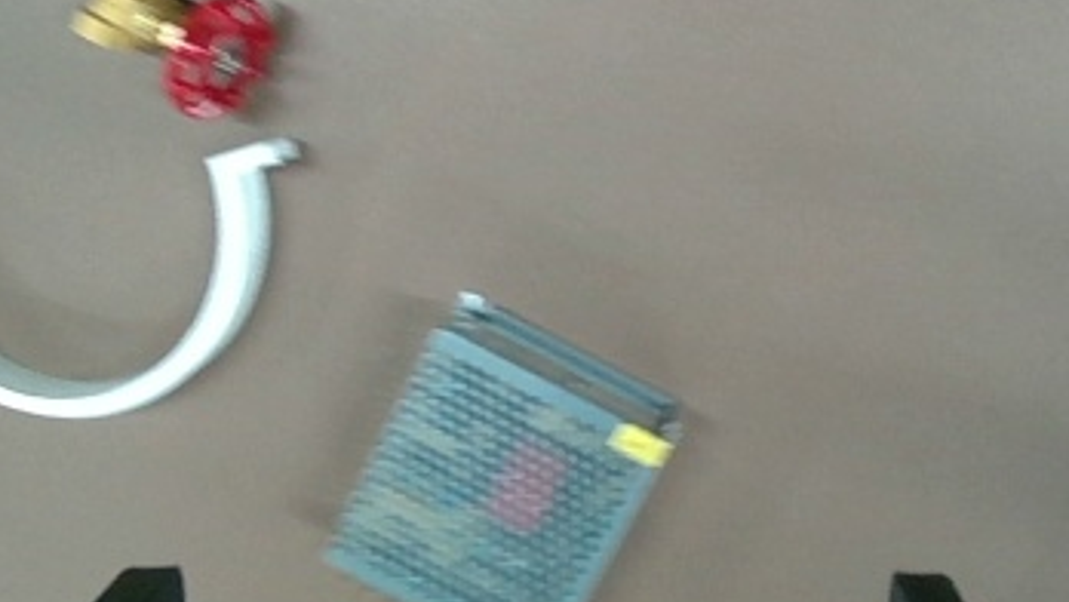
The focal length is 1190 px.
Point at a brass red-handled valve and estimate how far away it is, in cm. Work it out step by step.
Location: (216, 44)
Opposite edges: (82, 9), (268, 71)
Size in pixels = √((268 − 82)² + (71 − 9)²) = 196 px
True size ≈ 7.6 cm
Distance = focal length × true size / size in pixels = 1190 × 7.6 / 196 = 46.1 cm
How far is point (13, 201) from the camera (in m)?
0.50
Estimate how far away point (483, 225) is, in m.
0.49
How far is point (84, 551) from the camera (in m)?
0.52
